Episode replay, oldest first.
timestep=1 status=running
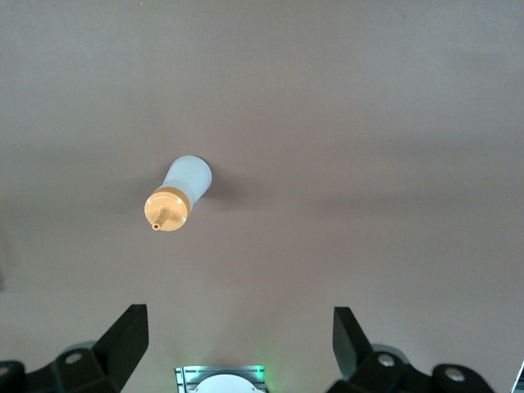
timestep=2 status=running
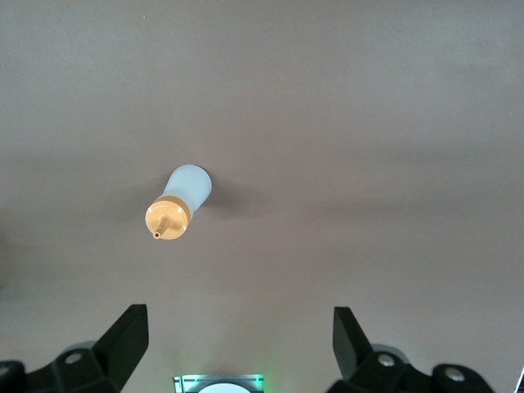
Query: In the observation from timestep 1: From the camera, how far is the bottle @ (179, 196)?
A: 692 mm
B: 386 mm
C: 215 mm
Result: B
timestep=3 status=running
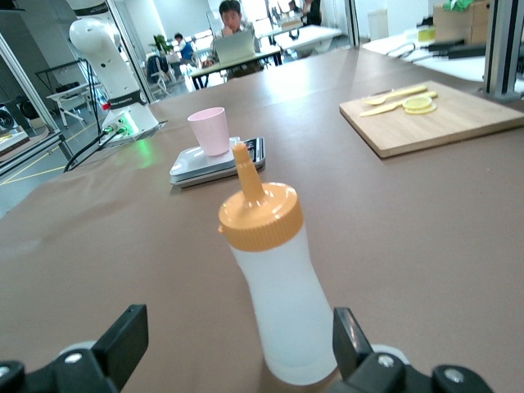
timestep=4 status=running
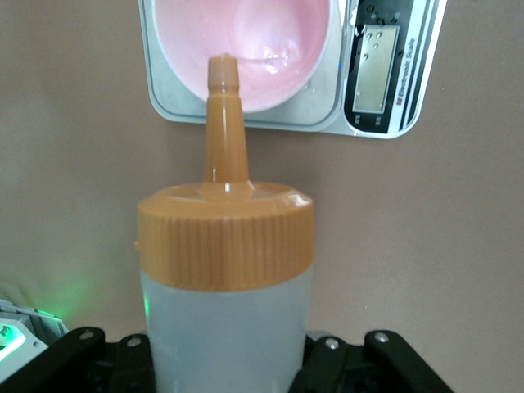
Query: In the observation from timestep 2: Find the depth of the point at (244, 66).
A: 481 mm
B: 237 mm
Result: A
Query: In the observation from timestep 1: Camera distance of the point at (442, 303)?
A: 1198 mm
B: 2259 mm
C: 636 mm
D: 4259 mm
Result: C
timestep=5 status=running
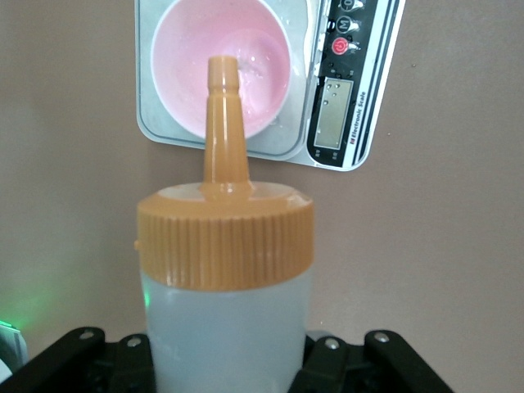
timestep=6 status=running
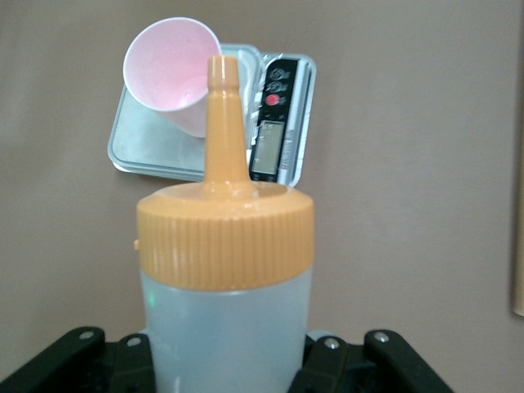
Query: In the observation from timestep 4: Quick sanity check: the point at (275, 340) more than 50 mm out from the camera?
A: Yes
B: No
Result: A
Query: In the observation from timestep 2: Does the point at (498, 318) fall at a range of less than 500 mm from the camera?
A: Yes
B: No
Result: B
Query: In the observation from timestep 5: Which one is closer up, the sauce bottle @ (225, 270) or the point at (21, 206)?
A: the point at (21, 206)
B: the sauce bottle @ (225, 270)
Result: B
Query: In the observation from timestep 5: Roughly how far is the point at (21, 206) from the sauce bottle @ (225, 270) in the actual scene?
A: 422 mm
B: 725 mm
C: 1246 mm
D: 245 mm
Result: A
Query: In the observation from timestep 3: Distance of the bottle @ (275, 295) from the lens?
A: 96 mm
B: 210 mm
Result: B
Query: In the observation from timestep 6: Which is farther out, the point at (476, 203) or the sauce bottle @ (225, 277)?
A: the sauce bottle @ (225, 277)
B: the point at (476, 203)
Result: B
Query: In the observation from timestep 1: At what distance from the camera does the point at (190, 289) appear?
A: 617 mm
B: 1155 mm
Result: A
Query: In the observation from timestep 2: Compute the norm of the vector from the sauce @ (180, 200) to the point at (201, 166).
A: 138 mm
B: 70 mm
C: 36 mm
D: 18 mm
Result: A
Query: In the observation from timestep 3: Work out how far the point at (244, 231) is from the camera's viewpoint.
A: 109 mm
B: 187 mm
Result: B
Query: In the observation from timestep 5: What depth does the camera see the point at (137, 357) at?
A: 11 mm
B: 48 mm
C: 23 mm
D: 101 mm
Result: D
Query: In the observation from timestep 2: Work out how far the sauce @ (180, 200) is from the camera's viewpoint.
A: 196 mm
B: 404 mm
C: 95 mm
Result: B
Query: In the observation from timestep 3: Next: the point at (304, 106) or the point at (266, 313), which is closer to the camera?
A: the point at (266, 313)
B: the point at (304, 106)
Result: A
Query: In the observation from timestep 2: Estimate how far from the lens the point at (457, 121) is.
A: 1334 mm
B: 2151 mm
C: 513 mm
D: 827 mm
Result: C
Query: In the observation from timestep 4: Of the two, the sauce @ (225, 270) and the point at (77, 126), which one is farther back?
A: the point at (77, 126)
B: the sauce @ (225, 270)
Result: A
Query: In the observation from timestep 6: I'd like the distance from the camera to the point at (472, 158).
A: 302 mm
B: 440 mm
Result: A
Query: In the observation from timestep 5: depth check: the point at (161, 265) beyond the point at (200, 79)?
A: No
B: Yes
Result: A
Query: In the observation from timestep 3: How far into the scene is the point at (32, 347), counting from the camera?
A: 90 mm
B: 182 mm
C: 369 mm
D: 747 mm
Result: C
